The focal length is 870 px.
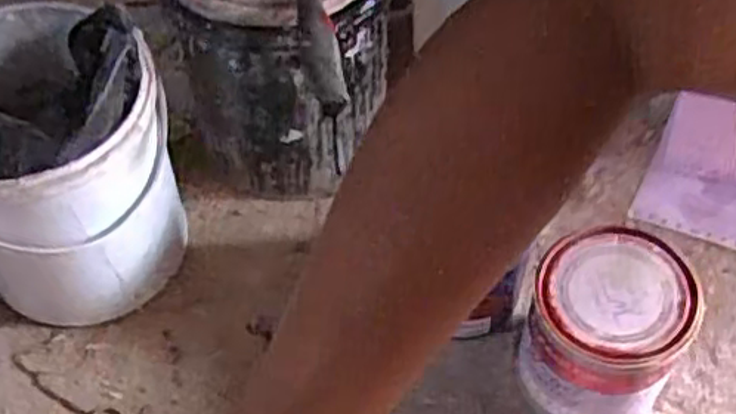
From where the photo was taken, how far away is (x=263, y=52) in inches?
25.56

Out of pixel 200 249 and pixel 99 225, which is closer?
pixel 99 225

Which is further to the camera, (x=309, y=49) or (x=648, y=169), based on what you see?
(x=648, y=169)

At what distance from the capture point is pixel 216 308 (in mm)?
730

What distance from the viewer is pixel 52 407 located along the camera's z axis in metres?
0.68

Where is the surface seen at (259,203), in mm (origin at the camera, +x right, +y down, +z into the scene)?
(-100, -3, 797)

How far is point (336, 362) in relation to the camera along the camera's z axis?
0.32 m

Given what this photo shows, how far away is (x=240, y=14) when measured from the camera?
632mm

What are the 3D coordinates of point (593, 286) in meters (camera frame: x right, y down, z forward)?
(0.151, 0.054, 0.582)

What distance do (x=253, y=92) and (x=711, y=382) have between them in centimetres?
42.3

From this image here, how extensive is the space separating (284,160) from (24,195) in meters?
0.24

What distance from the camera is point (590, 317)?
569 mm

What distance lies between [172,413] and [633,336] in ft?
1.17

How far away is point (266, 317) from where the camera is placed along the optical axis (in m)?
0.73

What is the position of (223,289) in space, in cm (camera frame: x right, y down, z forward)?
(-12.5, 7.1, 74.1)

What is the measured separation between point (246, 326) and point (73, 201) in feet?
0.62

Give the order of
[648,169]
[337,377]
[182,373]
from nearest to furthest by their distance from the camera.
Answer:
1. [337,377]
2. [182,373]
3. [648,169]

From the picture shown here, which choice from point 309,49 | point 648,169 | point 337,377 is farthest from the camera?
point 648,169

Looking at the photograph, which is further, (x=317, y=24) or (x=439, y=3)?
(x=439, y=3)

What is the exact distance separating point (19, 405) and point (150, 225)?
0.18 meters

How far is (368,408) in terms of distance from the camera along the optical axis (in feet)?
1.07

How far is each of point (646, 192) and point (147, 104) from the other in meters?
0.44

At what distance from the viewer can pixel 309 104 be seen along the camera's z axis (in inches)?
27.42
